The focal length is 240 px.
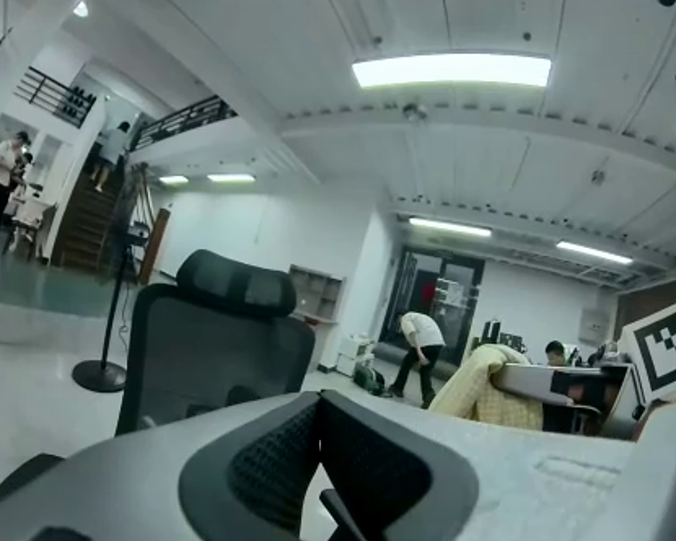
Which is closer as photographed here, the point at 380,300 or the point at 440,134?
the point at 440,134

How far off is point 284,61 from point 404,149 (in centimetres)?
162.9

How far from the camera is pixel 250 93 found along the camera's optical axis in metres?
2.165

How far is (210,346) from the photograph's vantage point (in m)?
0.614

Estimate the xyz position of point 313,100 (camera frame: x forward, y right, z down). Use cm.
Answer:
(225.2, -23.8, -178.3)

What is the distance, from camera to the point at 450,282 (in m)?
5.129

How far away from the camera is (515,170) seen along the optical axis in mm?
2353

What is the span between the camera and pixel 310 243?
12.014 feet

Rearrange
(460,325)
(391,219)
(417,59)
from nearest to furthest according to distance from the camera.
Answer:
(417,59) < (391,219) < (460,325)

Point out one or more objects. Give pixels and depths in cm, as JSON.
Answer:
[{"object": "chair", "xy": [209, 352], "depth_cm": 60.4}, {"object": "cloth", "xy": [505, 409], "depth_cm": 19.3}]

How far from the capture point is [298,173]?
3.961m

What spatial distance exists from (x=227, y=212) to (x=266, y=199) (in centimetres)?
94.1

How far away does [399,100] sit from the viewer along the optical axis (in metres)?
1.976

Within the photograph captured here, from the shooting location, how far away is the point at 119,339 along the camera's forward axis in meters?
1.873

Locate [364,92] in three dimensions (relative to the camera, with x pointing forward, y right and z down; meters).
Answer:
(1.988, 0.260, -1.660)

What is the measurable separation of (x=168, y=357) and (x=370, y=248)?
3.302 metres

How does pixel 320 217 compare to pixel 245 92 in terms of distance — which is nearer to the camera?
pixel 245 92

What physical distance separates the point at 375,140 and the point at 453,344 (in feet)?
14.132
